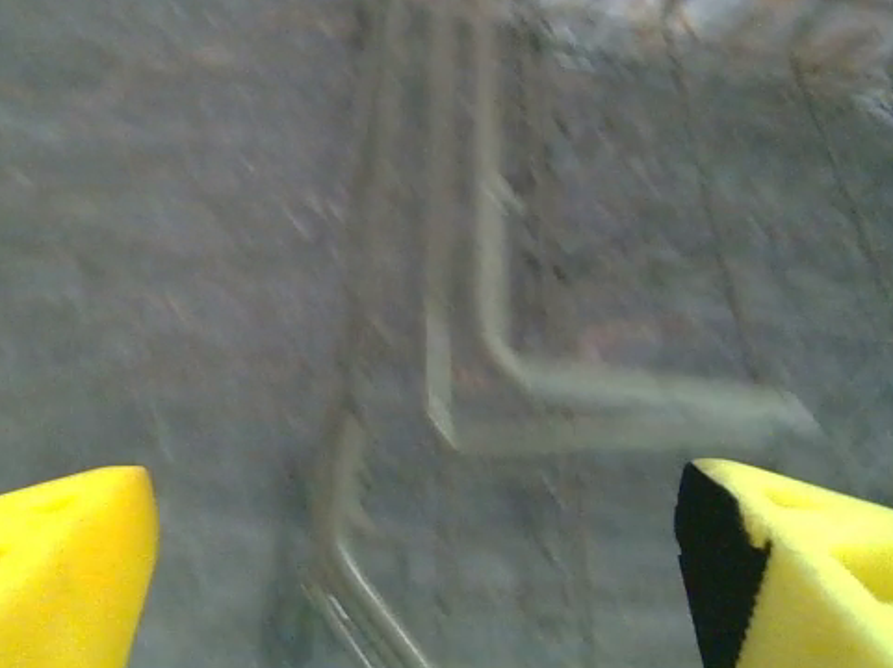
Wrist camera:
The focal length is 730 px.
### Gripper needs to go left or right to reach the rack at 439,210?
Right

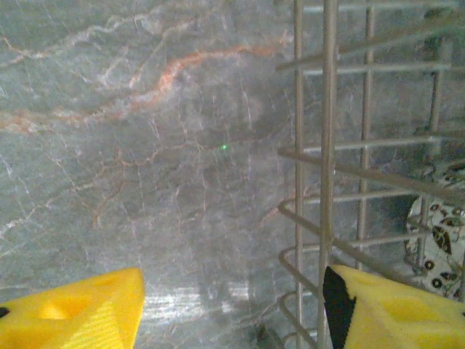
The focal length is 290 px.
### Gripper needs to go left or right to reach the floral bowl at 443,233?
Right

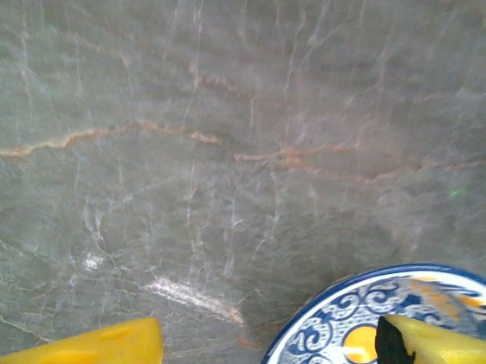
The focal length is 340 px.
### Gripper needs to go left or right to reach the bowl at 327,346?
Right

